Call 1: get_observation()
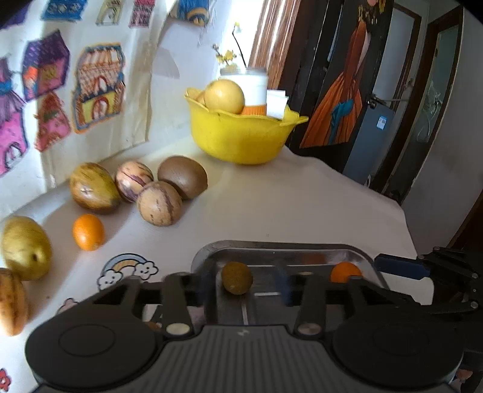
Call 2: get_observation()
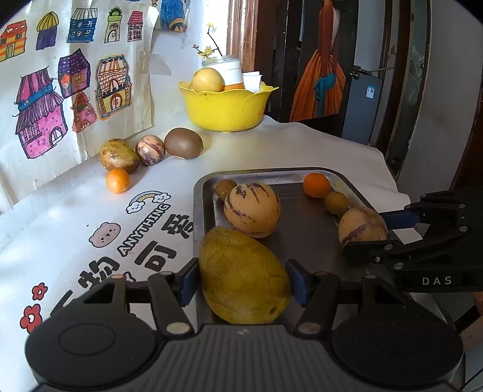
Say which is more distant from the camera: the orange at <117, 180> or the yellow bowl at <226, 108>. The farther one is the yellow bowl.
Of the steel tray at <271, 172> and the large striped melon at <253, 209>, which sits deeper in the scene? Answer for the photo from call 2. The steel tray is deeper.
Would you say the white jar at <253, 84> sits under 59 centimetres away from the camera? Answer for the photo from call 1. yep
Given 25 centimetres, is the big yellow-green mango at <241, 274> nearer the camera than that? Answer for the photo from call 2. yep
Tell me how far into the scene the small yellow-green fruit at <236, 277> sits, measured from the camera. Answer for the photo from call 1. Its depth is about 17.4 centimetres.
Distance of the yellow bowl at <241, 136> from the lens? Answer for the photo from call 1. Close to 31.3 centimetres.
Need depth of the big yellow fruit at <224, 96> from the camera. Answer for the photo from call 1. 26.7 centimetres from the camera.
